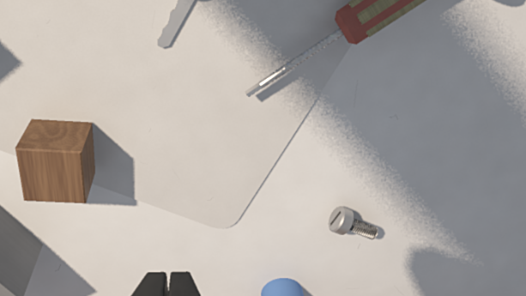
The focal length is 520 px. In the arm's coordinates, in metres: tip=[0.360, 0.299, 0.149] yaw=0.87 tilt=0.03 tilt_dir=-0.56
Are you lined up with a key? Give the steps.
Key: at (183, 9)
Where the gripper would land: (185, 39)
Gap right in the picture ≈ 0.000 m
Gap up in the picture ≈ 0.017 m
Picture right, in the arm's axes = (cos(yaw), sin(yaw)) = (cos(0.87), sin(0.87)) = (0.645, 0.764)
Picture up, in the arm's axes = (-sin(yaw), cos(yaw)) = (-0.764, 0.645)
Move = gap right × picture right + gap up × picture up = 0.000 × (0.645, 0.764) + 0.017 × (-0.764, 0.645) = (-0.013, 0.011) m
Target = tip + move = (0.360, 0.299) + (-0.013, 0.011) = (0.347, 0.310) m
Length of the move = √((-0.013)² + 0.011²) = 0.017 m
Lined up (within 0.02 m)? 0.017 < 0.02, so yes
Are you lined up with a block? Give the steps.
Block: at (56, 160)
Where the gripper would land: (185, 39)
Gap right in the picture ≈ -0.074 m
Gap up in the picture ≈ -0.056 m
Picture right, in the arm's axes = (cos(yaw), sin(yaw)) = (cos(0.87), sin(0.87)) = (0.645, 0.764)
Picture up, in the arm's axes = (-sin(yaw), cos(yaw)) = (-0.764, 0.645)
Move = gap right × picture right + gap up × picture up = -0.074 × (0.645, 0.764) + (-0.056) × (-0.764, 0.645) = (-0.005, -0.093) m
Target = tip + move = (0.360, 0.299) + (-0.005, -0.093) = (0.355, 0.206) m
Length of the move = √((-0.005)² + (-0.093)²) = 0.093 m
Lined up (within 0.02 m)? 0.093 ≥ 0.02, so no
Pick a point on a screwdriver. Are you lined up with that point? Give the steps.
Screwdriver: at (363, 19)
Where the gripper would land: (185, 39)
Gap right in the picture ≈ 0.093 m
Gap up in the picture ≈ 0.017 m
Picture right, in the arm's axes = (cos(yaw), sin(yaw)) = (cos(0.87), sin(0.87)) = (0.645, 0.764)
Picture up, in the arm's axes = (-sin(yaw), cos(yaw)) = (-0.764, 0.645)
Move = gap right × picture right + gap up × picture up = 0.093 × (0.645, 0.764) + 0.017 × (-0.764, 0.645) = (0.047, 0.082) m
Target = tip + move = (0.360, 0.299) + (0.047, 0.082) = (0.407, 0.381) m
Length of the move = √(0.047² + 0.082²) = 0.095 m
Lined up (within 0.02 m)? 0.095 ≥ 0.02, so no
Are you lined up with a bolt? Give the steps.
Bolt: at (347, 222)
Where the gripper would land: (185, 39)
Gap right in the picture ≈ 0.106 m
Gap up in the picture ≈ -0.123 m
Picture right, in the arm's axes = (cos(yaw), sin(yaw)) = (cos(0.87), sin(0.87)) = (0.645, 0.764)
Picture up, in the arm's axes = (-sin(yaw), cos(yaw)) = (-0.764, 0.645)
Move = gap right × picture right + gap up × picture up = 0.106 × (0.645, 0.764) + (-0.123) × (-0.764, 0.645) = (0.162, 0.002) m
Target = tip + move = (0.360, 0.299) + (0.162, 0.002) = (0.522, 0.301) m
Length of the move = √(0.162² + 0.002²) = 0.162 m
Lined up (within 0.02 m)? 0.162 ≥ 0.02, so no
